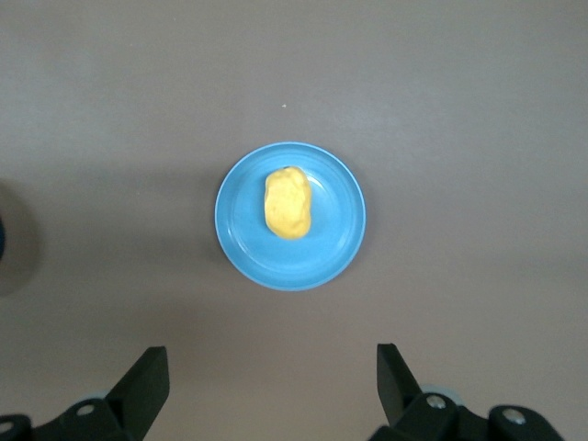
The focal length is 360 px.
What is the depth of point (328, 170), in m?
0.463
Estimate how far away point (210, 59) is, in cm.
45.1
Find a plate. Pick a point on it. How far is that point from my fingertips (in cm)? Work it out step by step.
Where the fingertips would meet: at (272, 351), depth: about 16.4 cm
Plate: at (277, 262), depth: about 49.2 cm
Ahead = object depth - fingertip depth = 49.2 - 16.4 = 32.8 cm
Right of the fingertips: about -1.6 cm
Down from the fingertips: about -0.4 cm
Distance = sqrt(ahead^2 + right^2 + down^2) = sqrt(32.8^2 + (-1.6)^2 + (-0.4)^2) = 32.8 cm
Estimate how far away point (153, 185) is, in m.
0.484
